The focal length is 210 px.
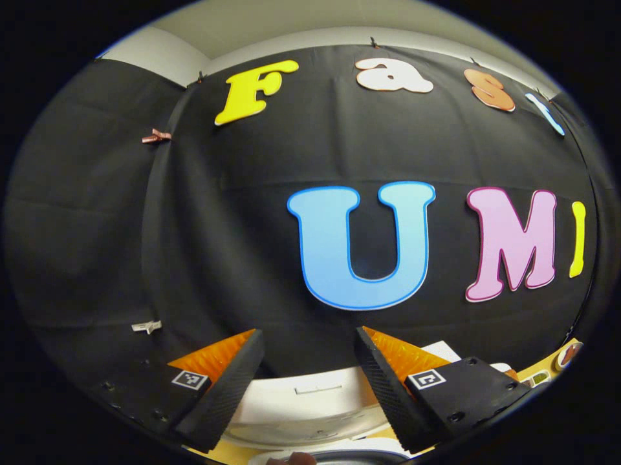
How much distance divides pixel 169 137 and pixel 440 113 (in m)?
0.89

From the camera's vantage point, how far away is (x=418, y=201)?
1.306 ft

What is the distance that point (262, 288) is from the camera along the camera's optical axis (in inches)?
18.02

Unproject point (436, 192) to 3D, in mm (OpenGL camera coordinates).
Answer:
(278, 103, -389)

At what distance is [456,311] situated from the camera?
33.9 centimetres

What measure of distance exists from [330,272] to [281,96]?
584 mm

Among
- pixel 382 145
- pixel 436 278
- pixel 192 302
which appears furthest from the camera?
pixel 192 302

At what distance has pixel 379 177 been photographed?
1.389ft

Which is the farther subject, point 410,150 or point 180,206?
point 180,206

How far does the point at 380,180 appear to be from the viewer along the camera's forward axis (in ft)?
1.39

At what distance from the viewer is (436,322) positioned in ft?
1.16

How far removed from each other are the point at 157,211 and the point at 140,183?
136 millimetres

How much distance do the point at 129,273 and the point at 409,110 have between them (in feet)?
3.14

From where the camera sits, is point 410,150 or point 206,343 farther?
point 206,343

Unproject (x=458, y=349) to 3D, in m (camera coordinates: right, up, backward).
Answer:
(0.355, -0.310, -0.318)

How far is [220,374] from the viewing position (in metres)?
0.07

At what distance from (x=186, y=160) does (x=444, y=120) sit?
76.5 cm

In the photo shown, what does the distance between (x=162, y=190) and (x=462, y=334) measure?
0.95 meters

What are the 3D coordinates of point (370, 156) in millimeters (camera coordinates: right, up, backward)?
(138, 197, -430)

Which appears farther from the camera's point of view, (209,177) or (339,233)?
(209,177)

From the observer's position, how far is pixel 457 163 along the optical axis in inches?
14.80

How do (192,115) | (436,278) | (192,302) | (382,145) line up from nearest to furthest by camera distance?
(436,278), (382,145), (192,302), (192,115)

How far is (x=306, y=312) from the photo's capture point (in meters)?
0.43
